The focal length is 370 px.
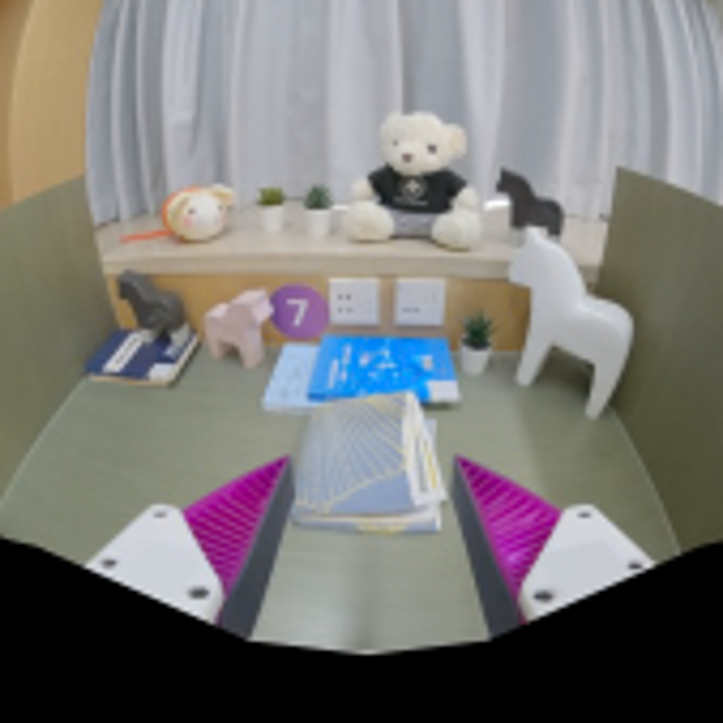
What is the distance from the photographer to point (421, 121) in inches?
21.84

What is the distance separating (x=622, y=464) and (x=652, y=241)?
342 millimetres

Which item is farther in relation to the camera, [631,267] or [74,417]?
[74,417]

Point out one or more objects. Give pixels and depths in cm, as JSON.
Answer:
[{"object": "grey-green table", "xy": [104, 472], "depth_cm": 45.8}, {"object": "teddy bear", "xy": [421, 177], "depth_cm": 60.8}, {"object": "purple mug", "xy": [293, 314], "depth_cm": 69.9}, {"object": "blue booklet", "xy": [357, 370], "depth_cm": 63.5}, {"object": "white towel", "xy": [361, 464], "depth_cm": 48.4}, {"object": "white toy horse", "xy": [575, 322], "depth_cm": 50.4}]

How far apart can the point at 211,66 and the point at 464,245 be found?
3.054 ft

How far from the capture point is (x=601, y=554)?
73 millimetres

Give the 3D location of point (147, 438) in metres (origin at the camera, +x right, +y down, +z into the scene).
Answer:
(-0.345, 0.135, 0.528)

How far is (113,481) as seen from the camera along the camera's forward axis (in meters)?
0.449

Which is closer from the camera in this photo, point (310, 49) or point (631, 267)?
point (631, 267)

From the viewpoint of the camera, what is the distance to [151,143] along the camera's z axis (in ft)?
2.937

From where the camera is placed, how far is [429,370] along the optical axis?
633 millimetres

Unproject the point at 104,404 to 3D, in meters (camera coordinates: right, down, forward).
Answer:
(-0.484, 0.097, 0.583)

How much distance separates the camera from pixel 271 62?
31.58 inches

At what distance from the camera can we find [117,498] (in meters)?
0.426

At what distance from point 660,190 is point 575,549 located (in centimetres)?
55.4

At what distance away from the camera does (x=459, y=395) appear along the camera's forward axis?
616 millimetres

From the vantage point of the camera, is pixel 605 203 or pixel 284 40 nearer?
pixel 284 40

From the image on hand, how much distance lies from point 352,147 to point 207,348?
2.053ft
